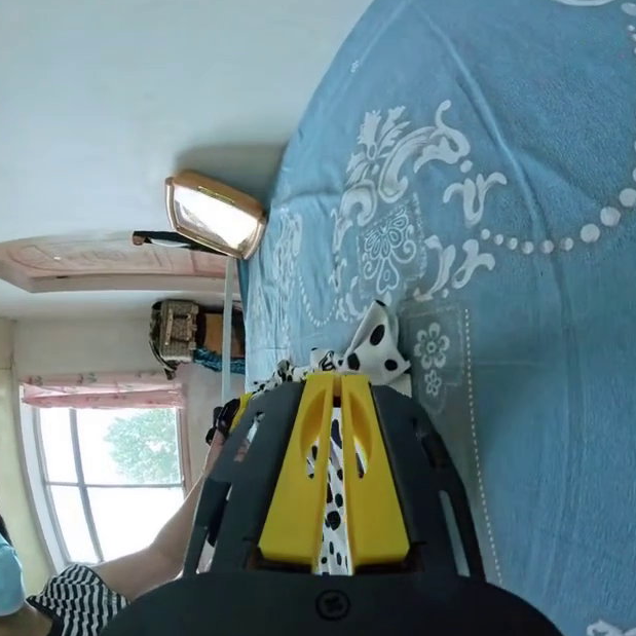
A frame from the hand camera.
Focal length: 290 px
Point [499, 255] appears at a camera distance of 0.18 m.
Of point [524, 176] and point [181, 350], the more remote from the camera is point [181, 350].
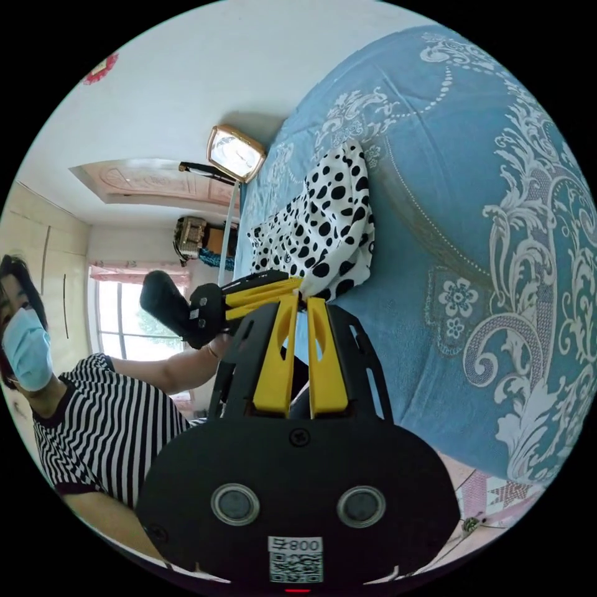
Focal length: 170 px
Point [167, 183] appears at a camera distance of 1.40 m.
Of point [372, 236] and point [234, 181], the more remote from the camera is point [234, 181].
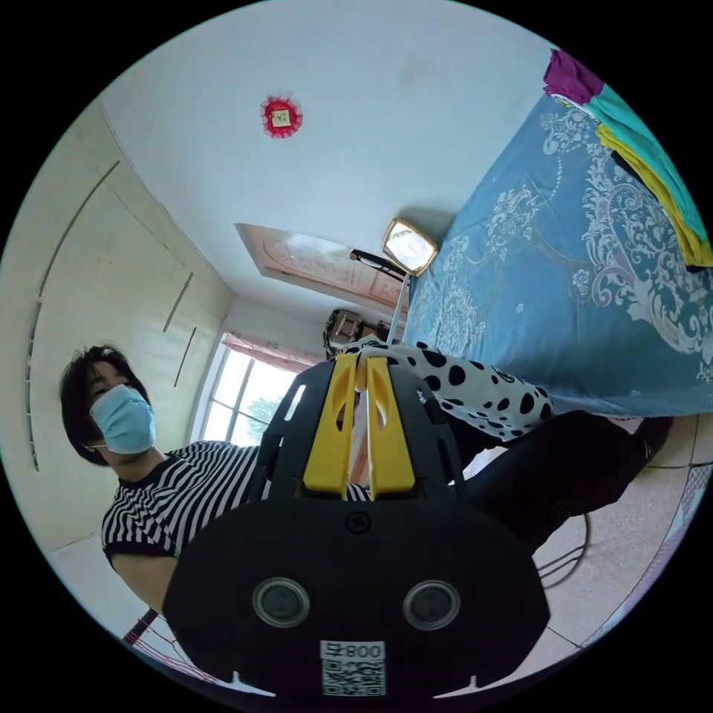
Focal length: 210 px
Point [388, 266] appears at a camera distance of 1.90 m.
